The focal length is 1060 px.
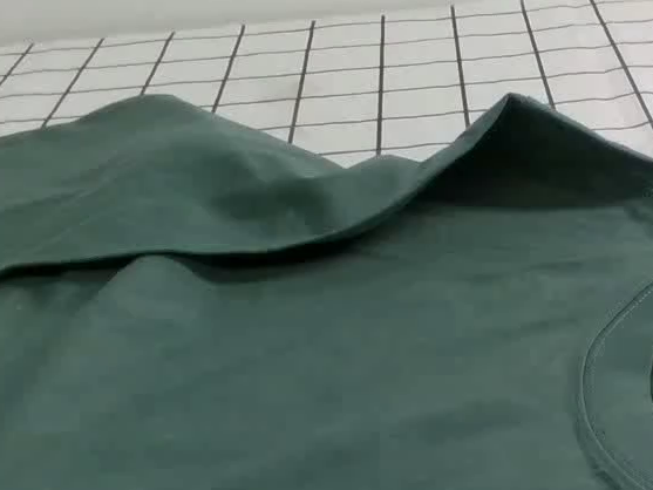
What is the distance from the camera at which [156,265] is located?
46.4cm

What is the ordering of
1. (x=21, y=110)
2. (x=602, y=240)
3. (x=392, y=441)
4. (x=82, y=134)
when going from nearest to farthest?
(x=392, y=441), (x=602, y=240), (x=82, y=134), (x=21, y=110)

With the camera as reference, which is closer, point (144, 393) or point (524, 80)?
point (144, 393)

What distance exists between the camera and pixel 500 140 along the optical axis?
48.2 centimetres

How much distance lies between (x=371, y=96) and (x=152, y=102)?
0.394 ft

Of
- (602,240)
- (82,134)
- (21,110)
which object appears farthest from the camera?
(21,110)

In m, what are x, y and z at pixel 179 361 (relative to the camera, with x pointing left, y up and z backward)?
(0.055, -0.045, -0.415)

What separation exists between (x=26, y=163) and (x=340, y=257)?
17.8 centimetres

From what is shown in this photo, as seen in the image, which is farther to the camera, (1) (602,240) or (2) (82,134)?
(2) (82,134)

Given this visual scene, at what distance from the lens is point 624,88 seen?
58.6cm

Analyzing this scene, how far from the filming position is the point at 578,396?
14.32 inches

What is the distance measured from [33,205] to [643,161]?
278 millimetres

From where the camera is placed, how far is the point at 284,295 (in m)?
0.448

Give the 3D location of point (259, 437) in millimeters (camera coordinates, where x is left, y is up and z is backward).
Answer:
(23, -67, -373)

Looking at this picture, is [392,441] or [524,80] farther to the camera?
[524,80]

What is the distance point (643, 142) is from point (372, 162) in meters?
0.145

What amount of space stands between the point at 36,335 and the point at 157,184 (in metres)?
0.095

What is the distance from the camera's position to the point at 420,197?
49.7 centimetres

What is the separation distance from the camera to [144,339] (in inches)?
16.77

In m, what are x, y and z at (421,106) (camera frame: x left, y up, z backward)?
(-0.053, 0.078, -0.599)

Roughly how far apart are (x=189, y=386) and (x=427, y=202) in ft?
0.502

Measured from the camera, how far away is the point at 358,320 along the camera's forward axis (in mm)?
428

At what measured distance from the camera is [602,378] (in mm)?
370
